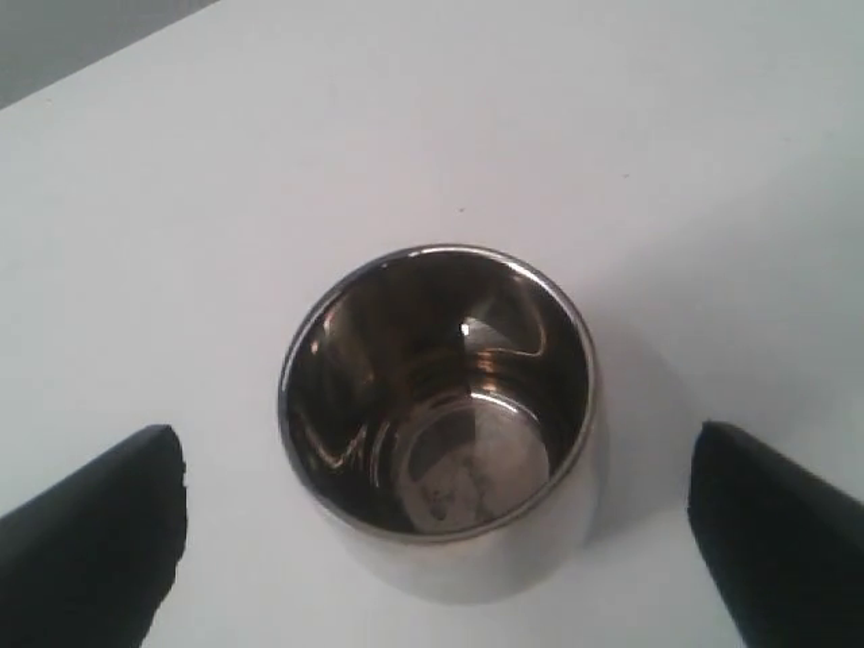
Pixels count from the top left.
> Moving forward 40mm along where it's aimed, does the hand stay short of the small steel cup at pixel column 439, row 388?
yes
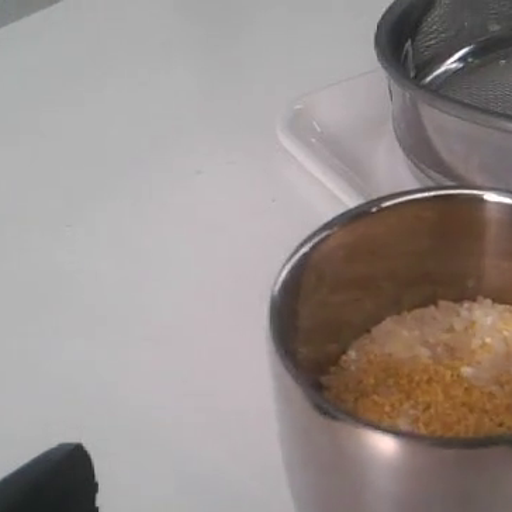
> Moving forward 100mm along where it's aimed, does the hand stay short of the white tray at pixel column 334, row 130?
yes
